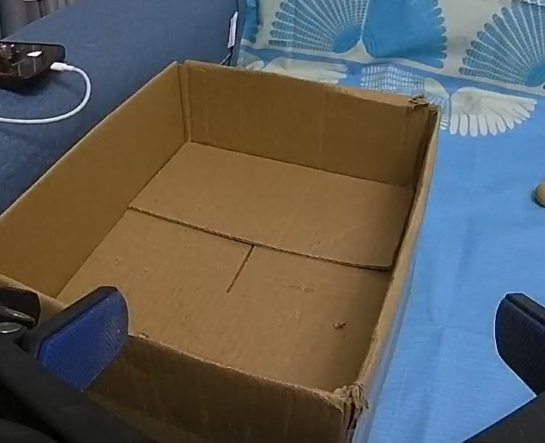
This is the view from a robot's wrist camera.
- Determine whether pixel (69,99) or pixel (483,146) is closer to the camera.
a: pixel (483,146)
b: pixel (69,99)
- b
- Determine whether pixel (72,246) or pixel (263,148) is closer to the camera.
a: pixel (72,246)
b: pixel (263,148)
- a
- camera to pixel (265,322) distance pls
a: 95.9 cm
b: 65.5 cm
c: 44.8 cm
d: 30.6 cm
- c
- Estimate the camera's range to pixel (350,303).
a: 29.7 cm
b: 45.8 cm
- b
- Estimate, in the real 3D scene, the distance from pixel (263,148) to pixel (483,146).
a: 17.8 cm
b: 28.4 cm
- b
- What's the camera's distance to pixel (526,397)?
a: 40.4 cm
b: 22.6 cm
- a
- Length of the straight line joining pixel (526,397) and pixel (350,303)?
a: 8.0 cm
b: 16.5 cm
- b
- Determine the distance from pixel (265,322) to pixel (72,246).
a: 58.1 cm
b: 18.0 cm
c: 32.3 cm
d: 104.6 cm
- b
